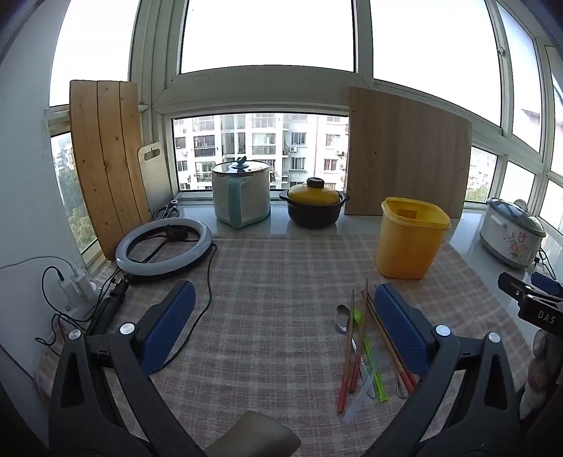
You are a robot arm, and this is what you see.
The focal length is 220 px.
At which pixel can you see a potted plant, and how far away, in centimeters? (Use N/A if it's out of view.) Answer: N/A
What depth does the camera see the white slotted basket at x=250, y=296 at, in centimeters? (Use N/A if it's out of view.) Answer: N/A
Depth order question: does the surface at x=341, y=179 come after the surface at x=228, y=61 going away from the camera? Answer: yes
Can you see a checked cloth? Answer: yes
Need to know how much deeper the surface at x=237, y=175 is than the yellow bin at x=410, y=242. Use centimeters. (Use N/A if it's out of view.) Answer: about 17.7 cm
